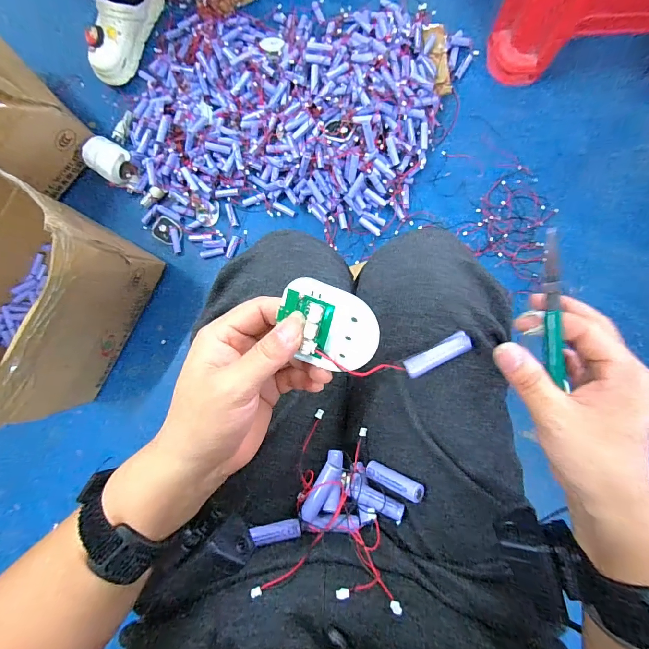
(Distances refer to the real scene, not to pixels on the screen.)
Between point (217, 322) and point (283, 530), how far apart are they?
0.628ft

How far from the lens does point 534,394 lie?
20.4 centimetres

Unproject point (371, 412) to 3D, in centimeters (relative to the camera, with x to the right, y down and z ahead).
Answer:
(4.1, 7.6, 31.0)

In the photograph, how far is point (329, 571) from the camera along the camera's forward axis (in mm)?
273

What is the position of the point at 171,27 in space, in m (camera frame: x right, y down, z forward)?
(-0.328, -0.638, 0.767)

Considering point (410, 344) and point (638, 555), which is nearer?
point (638, 555)

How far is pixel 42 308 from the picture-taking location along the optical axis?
510mm

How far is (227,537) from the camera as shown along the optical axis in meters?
0.232

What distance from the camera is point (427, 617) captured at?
26.2 centimetres

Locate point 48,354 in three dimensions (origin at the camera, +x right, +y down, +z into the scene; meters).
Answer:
(-0.434, 0.046, 0.562)

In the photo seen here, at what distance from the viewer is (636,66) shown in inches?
26.96

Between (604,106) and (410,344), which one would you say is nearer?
(410,344)

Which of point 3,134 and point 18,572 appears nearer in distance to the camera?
point 18,572

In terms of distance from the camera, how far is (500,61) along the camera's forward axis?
69.6cm

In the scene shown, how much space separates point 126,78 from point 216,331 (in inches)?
34.67

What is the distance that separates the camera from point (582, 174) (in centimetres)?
72.0

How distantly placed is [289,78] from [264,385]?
687 millimetres

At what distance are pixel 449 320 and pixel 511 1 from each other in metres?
0.721

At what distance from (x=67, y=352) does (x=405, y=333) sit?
1.949 ft

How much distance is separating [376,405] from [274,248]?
6.24 inches

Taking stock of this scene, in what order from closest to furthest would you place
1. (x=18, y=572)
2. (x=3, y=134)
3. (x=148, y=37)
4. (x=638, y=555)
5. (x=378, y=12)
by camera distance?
(x=638, y=555) < (x=18, y=572) < (x=3, y=134) < (x=378, y=12) < (x=148, y=37)

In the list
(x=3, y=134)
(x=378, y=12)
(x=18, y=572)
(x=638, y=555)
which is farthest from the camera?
(x=378, y=12)

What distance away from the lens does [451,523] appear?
0.283 meters
